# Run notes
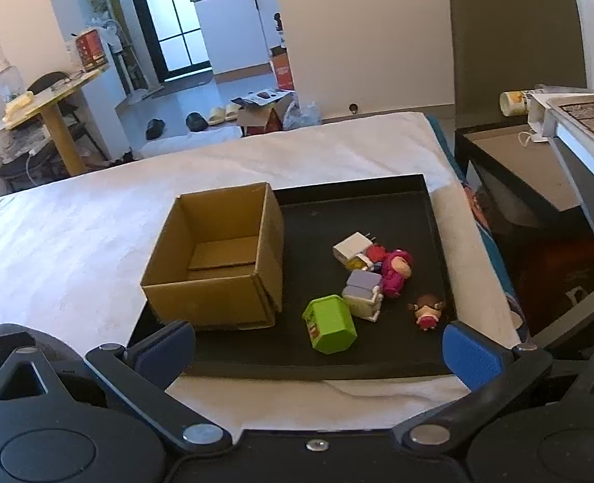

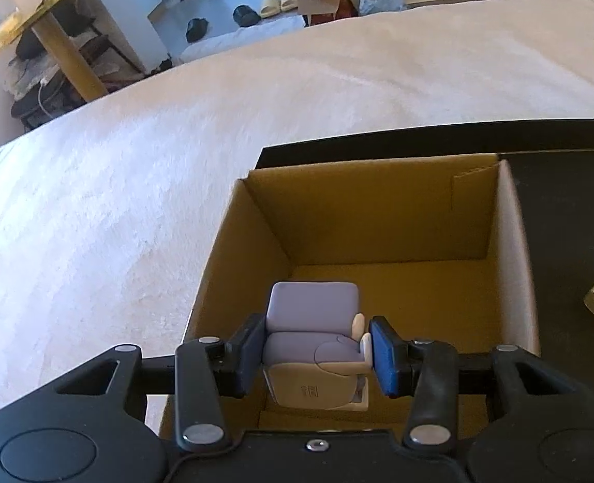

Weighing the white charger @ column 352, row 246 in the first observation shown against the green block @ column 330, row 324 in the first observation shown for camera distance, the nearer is the green block.
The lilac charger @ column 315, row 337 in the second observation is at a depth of 12.5 centimeters.
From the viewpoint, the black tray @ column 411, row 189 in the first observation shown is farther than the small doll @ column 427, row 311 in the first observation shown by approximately 20.0 centimeters.
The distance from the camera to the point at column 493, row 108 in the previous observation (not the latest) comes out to 82.2 centimeters.
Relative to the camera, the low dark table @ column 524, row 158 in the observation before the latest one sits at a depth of 66.0 centimeters.
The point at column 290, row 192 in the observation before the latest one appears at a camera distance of 65.4 centimeters.
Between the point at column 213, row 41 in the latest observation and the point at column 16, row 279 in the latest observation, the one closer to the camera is the point at column 16, row 279 in the latest observation.
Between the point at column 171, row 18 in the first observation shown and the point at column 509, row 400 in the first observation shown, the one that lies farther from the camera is the point at column 171, row 18 in the first observation shown.
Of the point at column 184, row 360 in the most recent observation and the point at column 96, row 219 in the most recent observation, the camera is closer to the point at column 184, row 360 in the most recent observation.
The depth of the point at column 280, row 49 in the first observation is 220.8 centimeters.
